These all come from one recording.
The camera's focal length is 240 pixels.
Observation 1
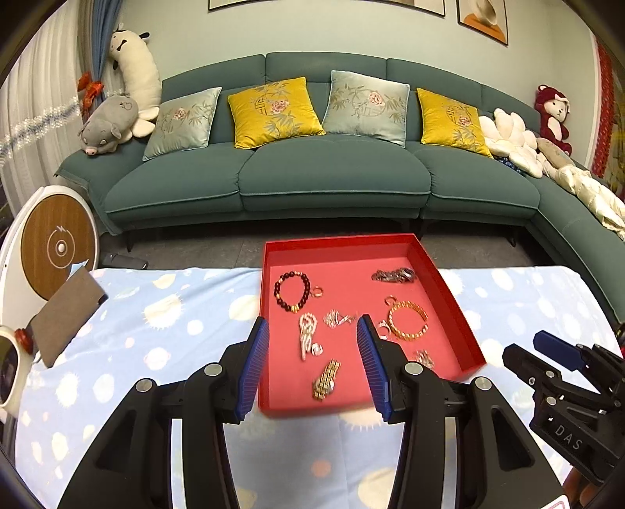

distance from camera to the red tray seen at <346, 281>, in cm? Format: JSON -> {"result_cm": 36.5}
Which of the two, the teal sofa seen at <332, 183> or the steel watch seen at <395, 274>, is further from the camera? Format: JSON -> {"result": "teal sofa"}
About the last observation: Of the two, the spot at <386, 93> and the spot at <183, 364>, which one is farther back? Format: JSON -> {"result": "spot at <386, 93>"}
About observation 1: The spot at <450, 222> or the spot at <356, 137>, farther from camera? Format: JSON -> {"result": "spot at <450, 222>"}
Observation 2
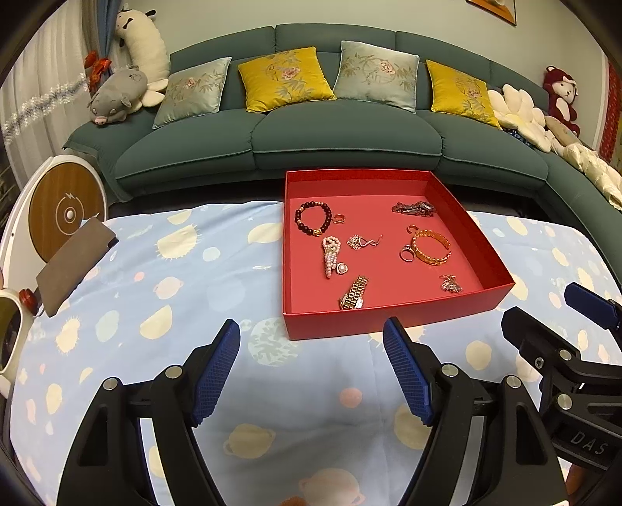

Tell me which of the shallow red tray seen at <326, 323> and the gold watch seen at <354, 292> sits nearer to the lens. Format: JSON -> {"result": "shallow red tray"}
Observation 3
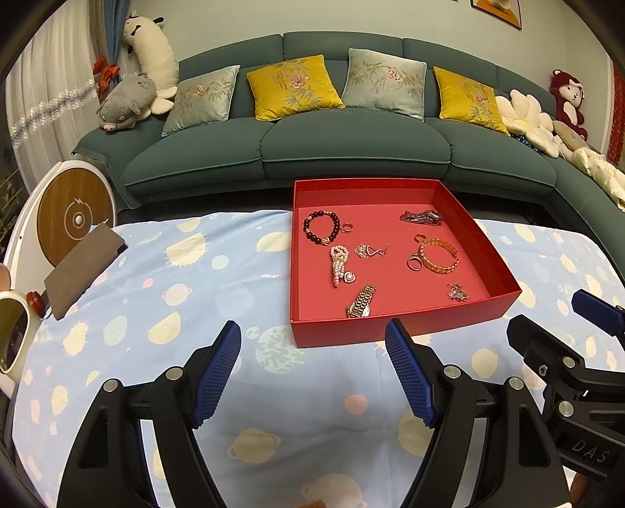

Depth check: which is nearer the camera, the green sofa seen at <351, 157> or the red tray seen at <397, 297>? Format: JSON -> {"result": "red tray"}
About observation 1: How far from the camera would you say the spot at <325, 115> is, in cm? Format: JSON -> {"result_cm": 106.5}
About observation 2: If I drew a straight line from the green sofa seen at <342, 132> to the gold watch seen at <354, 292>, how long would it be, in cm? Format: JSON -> {"result_cm": 69.8}
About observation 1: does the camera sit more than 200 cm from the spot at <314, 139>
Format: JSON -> {"result": false}
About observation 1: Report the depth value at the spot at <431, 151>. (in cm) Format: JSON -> {"result_cm": 91.2}
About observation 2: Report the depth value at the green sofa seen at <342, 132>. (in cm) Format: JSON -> {"result_cm": 74.3}
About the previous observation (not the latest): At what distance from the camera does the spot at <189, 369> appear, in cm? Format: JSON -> {"result_cm": 7.3}
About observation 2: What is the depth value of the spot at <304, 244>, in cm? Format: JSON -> {"result_cm": 30.3}
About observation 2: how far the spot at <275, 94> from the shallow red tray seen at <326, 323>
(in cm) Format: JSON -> {"result_cm": 109.3}
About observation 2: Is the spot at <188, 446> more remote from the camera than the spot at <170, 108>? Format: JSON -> {"result": false}
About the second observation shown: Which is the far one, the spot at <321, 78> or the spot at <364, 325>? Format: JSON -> {"result": "spot at <321, 78>"}
